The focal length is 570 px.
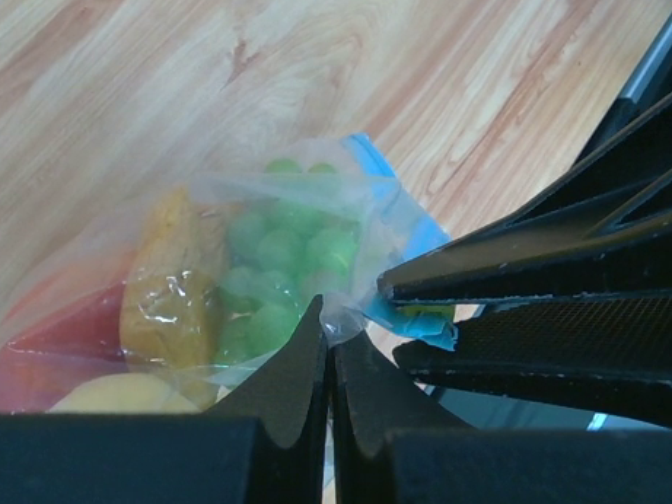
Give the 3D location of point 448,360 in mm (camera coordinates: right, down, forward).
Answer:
(19, 18, 95)

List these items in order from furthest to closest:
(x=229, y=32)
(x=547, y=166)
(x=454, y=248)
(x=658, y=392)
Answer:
(x=547, y=166) > (x=229, y=32) > (x=454, y=248) > (x=658, y=392)

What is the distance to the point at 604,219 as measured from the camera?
9.0 centimetres

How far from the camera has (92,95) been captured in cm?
25.2

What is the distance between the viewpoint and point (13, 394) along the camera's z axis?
241 mm

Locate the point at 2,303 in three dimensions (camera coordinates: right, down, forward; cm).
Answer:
(-14.2, 2.2, 24.1)

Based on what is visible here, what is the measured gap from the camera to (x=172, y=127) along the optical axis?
0.879 feet

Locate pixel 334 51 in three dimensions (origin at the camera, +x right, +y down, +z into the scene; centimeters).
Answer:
(-0.1, -10.8, 30.2)

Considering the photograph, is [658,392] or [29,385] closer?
[658,392]

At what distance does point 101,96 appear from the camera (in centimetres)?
25.4

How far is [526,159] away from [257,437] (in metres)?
0.362

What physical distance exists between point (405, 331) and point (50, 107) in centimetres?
21.3

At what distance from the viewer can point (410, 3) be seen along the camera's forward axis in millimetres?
322

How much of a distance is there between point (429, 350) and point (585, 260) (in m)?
0.033

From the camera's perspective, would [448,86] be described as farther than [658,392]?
Yes

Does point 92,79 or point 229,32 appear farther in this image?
point 229,32

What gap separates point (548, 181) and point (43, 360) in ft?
1.021

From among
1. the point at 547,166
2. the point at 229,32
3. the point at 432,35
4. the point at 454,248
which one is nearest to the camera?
the point at 454,248

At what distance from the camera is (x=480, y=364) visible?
91mm

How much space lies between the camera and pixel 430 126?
332 millimetres

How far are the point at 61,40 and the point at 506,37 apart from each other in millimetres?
257

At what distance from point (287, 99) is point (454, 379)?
0.226 metres

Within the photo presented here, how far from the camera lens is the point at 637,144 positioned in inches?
4.28
